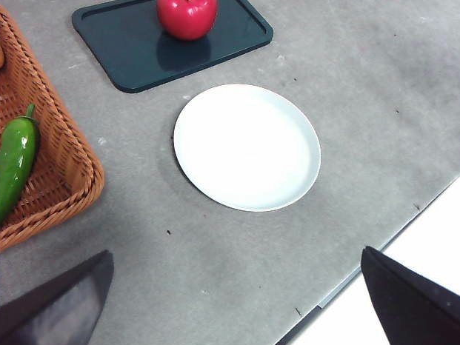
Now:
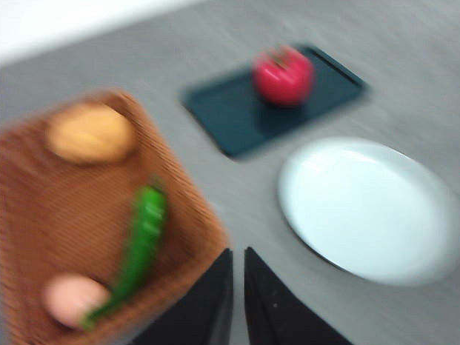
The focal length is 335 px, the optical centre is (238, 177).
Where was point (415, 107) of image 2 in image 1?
[312, 58]
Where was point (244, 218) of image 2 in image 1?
[133, 156]
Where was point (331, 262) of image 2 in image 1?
[214, 201]
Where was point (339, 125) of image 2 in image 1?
[240, 68]
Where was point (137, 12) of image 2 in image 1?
out of view
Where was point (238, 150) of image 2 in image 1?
[132, 84]
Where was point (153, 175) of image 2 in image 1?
[27, 103]
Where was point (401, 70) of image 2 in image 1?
[306, 18]
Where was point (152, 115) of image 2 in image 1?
[32, 31]
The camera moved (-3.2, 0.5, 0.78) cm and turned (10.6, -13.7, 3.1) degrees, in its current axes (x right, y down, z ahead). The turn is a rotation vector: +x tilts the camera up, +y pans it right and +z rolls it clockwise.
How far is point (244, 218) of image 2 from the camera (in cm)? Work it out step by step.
In image 1: (133, 156)
Lens distortion: small
Corrected for the turn = (133, 156) rotated by (-10.6, 13.7, -3.1) degrees = (217, 221)
Disparity in x = 217 - 244 = -27 px
Pixels from centre = 217 - 238 = -21 px
Depth = (focal length · move right - pixels from centre · move ahead) / disparity = (335 · (-3.2) - (-21) · 0.78) / (-27) = (-1072 - (-16.38)) / (-27) = -1055.62 / (-27) = 39.1 cm
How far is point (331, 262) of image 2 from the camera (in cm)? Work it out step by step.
In image 1: (214, 201)
Lens distortion: small
Corrected for the turn = (214, 201) rotated by (-10.6, 13.7, -3.1) degrees = (299, 265)
Disparity in x = 299 - 331 = -32 px
Pixels from centre = 299 - 238 = 61 px
Depth = (focal length · move right - pixels from centre · move ahead) / disparity = (335 · (-3.2) - 61 · 0.78) / (-32) = (-1072 - 47.58) / (-32) = -1119.58 / (-32) = 35.0 cm
